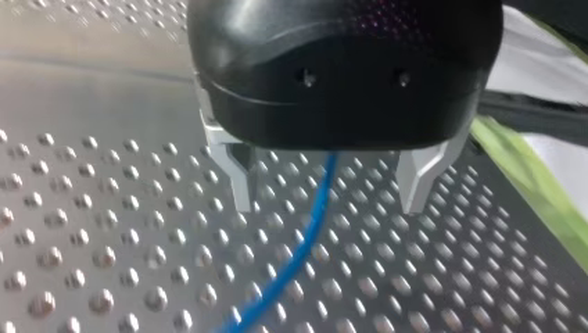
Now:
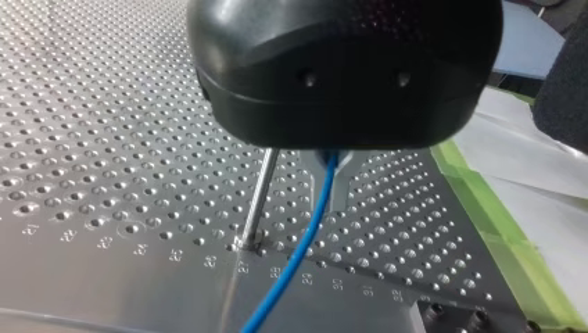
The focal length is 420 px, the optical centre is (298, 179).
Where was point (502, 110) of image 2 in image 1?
out of view
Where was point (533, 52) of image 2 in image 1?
out of view
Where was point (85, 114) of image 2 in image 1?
out of view
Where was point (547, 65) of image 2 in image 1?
out of view
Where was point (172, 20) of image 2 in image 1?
out of view
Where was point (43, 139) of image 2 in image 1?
out of view
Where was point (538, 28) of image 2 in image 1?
out of view
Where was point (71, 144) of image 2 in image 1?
out of view
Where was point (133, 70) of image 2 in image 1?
out of view
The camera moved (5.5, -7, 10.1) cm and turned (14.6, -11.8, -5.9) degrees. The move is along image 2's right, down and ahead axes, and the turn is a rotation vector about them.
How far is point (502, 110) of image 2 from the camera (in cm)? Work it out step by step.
In image 1: out of view, so can't triangulate
Depth ≈ 74.9 cm
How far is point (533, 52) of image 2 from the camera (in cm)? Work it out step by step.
In image 1: out of view, so can't triangulate
Depth ≈ 98.8 cm
